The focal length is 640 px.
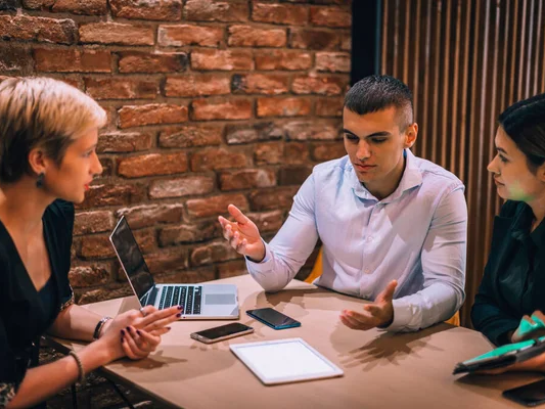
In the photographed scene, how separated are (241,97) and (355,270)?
102 cm

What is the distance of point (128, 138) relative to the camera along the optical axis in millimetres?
2486

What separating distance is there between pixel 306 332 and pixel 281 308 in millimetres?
216

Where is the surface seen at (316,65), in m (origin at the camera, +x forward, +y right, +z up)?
(2.99, 0.21, 0.65)

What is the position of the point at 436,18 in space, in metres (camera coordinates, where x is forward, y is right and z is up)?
(3.06, 0.79, 0.89)

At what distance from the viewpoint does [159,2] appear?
2.50m

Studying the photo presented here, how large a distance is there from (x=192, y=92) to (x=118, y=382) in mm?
1437

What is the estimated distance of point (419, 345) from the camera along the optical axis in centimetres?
165

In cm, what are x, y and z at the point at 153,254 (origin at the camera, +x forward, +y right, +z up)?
(263, -49, -21)

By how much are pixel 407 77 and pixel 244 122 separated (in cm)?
86

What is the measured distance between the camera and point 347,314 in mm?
1571

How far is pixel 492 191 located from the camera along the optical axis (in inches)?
134

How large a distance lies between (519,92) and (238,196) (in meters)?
1.64

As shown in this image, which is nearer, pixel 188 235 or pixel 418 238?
pixel 418 238

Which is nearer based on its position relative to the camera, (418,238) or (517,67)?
(418,238)

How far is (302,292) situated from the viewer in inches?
81.9

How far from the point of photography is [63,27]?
228 centimetres

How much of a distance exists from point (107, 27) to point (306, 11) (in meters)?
0.97

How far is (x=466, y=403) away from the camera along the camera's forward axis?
1337 millimetres

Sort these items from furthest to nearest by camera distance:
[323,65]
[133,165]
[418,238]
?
[323,65] → [133,165] → [418,238]

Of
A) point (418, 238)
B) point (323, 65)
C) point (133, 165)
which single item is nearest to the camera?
point (418, 238)

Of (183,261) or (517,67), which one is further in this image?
(517,67)

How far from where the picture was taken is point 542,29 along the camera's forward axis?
3373 millimetres
